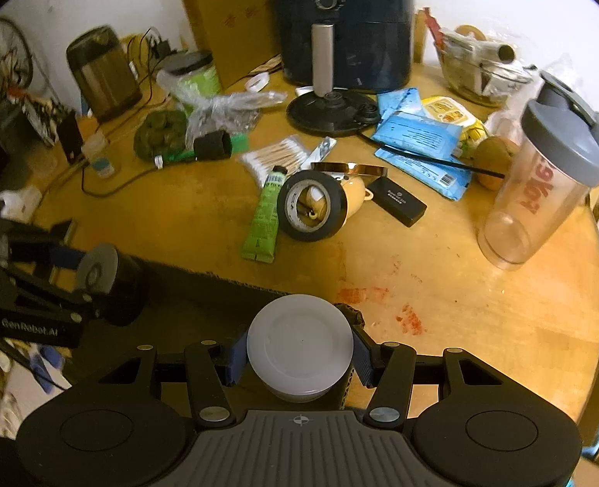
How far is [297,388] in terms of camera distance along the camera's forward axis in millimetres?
107

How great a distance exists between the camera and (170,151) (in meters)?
0.428

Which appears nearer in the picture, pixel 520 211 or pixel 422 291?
pixel 520 211

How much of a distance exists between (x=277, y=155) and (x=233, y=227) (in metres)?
0.115

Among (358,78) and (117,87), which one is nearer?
(358,78)

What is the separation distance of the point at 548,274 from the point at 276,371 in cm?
35.5

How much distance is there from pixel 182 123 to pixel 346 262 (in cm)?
37.8

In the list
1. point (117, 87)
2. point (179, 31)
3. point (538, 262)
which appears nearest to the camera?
point (538, 262)

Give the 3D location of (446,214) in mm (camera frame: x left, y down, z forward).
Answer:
(-180, -37, 323)

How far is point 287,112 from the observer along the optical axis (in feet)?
1.489

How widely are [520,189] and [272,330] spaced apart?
24.7 cm

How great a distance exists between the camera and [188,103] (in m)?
0.445

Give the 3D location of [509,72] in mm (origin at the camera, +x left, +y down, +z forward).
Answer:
(-380, -320, 354)

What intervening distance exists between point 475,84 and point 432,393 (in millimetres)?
547

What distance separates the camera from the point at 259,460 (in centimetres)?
4.1

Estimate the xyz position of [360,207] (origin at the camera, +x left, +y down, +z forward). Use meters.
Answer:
(-0.068, -0.041, 0.321)

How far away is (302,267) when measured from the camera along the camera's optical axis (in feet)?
0.993

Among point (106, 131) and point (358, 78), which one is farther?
point (106, 131)

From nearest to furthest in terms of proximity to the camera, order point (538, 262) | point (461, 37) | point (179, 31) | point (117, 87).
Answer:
point (538, 262) → point (461, 37) → point (117, 87) → point (179, 31)

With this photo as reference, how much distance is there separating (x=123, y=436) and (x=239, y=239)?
0.296 metres

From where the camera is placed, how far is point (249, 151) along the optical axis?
1.400 ft

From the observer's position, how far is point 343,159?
1.288ft

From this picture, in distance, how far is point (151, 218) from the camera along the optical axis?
373 millimetres
